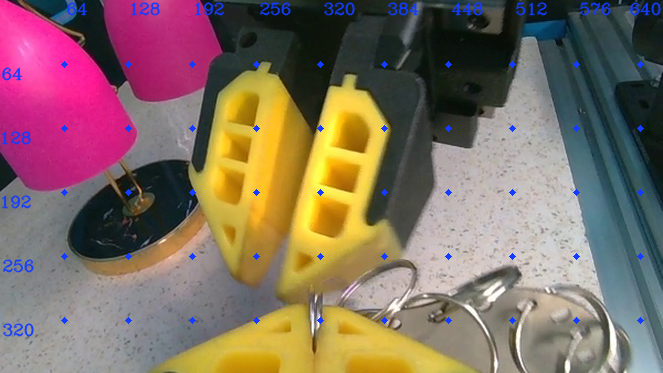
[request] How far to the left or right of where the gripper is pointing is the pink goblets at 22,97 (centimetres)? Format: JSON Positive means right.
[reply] {"right_cm": -17.1}
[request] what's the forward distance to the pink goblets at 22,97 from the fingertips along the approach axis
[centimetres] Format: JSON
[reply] {"value_cm": 16.9}
